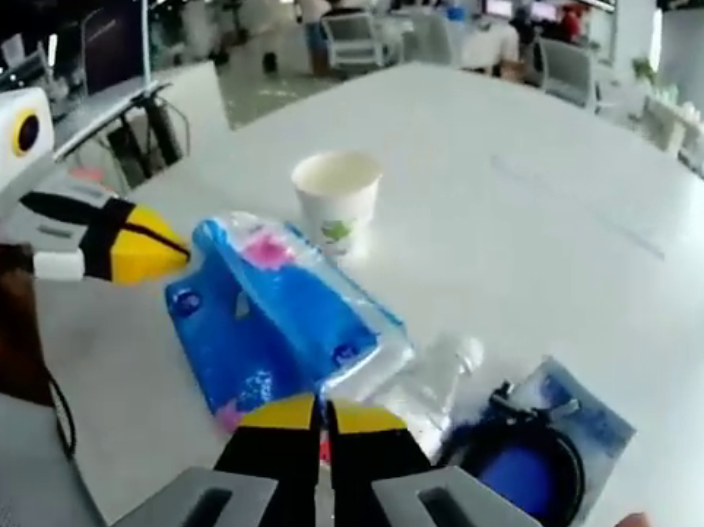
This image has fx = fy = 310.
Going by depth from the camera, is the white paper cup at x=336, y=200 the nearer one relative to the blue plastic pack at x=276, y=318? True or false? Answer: False
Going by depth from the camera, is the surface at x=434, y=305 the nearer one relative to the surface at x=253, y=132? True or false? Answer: True
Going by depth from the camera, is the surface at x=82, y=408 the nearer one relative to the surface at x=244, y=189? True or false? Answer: True
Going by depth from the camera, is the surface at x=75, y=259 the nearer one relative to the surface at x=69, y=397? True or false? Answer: True
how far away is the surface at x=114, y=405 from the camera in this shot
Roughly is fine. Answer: 18 centimetres
